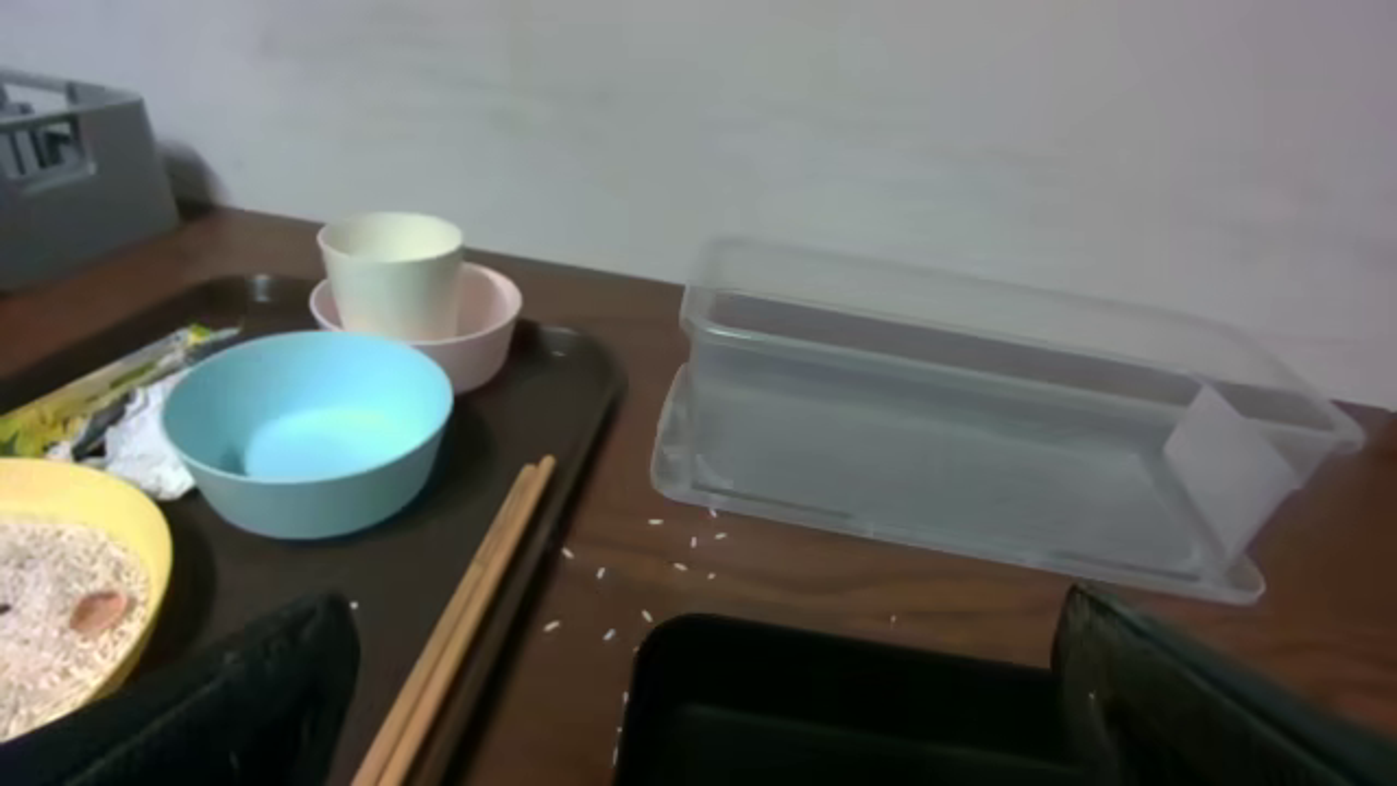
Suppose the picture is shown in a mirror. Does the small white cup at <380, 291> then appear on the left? No
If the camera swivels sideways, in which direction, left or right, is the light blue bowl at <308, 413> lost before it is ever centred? Right
